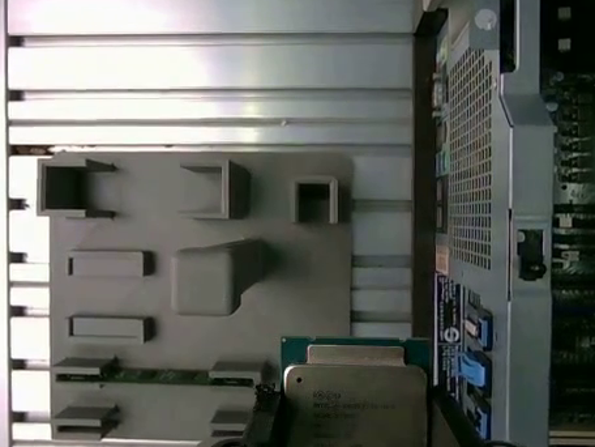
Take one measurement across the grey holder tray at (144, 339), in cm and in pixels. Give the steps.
Real size ≈ 21.7 cm
Opposite edges: (51, 296), (350, 296)
Apparent size = 350 - 51 = 299 px
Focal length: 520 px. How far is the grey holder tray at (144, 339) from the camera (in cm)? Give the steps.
Depth = focal length · real size / apparent size = 520 · 21.7 / 299 = 37.7 cm
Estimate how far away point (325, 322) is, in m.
0.37
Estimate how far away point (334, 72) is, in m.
0.37
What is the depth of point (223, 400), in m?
0.37
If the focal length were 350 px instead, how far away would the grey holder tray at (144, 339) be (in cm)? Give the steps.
Depth = focal length · real size / apparent size = 350 · 21.7 / 299 = 25.4 cm
